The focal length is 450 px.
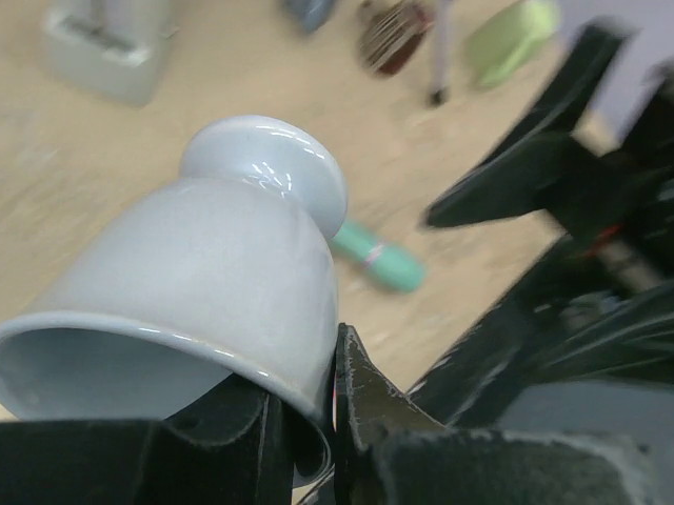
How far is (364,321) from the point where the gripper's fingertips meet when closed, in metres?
0.380

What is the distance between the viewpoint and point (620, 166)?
0.674ft

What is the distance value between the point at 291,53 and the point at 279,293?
1.641 ft

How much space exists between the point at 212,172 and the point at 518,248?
56.9 cm

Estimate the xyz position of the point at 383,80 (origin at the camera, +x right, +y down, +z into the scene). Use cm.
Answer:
(6.1, -22.4, 58.9)

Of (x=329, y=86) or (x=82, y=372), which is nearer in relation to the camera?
(x=82, y=372)

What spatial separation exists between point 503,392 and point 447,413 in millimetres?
92

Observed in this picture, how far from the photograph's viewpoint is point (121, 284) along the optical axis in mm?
92

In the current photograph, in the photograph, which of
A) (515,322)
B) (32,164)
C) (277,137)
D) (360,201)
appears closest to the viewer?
(277,137)

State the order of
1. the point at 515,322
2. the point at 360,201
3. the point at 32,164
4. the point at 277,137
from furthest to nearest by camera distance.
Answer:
the point at 515,322 > the point at 360,201 > the point at 32,164 > the point at 277,137

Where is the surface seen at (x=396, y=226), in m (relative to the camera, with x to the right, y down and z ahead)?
(0.074, -0.032, 0.561)

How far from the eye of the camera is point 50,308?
0.088 meters

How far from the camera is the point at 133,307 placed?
0.087 m

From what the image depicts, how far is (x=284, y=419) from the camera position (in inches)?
3.07

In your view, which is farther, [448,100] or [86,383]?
[448,100]

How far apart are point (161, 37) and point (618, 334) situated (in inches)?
17.51

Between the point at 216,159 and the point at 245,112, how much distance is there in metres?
0.376

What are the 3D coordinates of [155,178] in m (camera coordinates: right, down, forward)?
(-0.181, -0.074, 0.453)

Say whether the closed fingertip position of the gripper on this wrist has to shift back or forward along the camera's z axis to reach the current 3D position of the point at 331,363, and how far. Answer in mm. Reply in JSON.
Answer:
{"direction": "back", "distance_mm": 35}

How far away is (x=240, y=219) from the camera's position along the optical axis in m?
0.116

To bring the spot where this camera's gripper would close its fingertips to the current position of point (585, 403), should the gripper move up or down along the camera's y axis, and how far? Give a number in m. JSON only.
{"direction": "down", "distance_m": 0.189}

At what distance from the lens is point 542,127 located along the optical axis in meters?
0.212

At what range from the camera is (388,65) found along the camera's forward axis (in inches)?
22.15

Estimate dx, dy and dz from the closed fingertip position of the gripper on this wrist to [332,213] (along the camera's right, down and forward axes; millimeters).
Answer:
(5, -40, 22)

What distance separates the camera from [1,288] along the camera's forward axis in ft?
1.268

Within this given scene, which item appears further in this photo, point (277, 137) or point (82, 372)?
point (277, 137)

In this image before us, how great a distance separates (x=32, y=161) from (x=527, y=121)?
418mm
